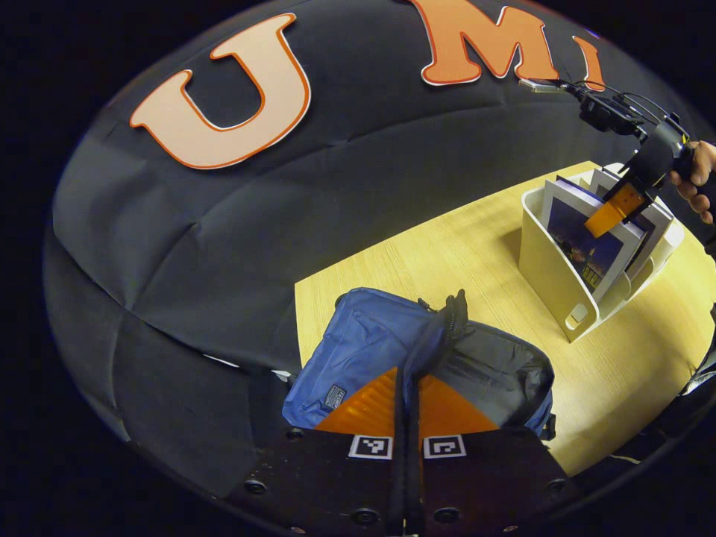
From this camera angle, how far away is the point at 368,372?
350mm

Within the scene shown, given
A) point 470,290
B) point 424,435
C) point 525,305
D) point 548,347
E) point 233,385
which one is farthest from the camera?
point 233,385

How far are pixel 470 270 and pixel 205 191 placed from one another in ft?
1.941

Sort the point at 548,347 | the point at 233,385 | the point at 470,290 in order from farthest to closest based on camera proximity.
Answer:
1. the point at 233,385
2. the point at 470,290
3. the point at 548,347

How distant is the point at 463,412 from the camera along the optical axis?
79 mm

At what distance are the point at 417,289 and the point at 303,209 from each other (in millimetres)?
314

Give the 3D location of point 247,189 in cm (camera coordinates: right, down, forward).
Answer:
(-22.5, -17.6, 41.4)

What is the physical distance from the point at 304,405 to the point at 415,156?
0.551 metres

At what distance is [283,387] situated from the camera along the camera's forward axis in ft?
2.136

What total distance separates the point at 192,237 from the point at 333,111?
1.358 feet

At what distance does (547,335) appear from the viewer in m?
0.309

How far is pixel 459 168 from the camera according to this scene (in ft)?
1.513

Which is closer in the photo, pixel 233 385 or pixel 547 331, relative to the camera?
pixel 547 331

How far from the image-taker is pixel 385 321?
0.389 m

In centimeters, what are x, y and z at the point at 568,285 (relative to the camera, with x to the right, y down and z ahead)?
(30.5, 2.7, 24.8)

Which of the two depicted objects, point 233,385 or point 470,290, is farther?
point 233,385

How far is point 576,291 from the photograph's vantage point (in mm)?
231

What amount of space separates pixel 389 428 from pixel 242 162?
47.1 centimetres

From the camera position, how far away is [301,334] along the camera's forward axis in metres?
0.555

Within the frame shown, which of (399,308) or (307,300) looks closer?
(399,308)

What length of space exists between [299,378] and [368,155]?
466 millimetres

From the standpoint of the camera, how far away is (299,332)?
563mm

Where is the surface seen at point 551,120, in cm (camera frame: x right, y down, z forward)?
(44.0, -42.2, 31.9)
